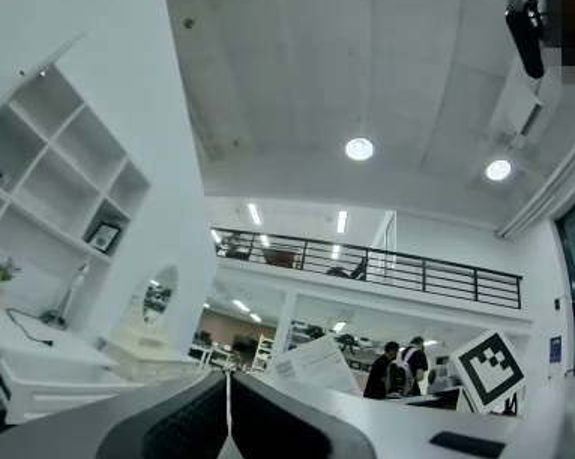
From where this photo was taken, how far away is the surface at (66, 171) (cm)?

82.9 centimeters

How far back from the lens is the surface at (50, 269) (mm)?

831 millimeters

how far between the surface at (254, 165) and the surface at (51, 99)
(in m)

5.568 meters

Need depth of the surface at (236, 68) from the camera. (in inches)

172.5 inches

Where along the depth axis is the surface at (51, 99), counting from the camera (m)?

0.713 meters

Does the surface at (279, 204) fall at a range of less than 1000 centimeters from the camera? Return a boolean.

True

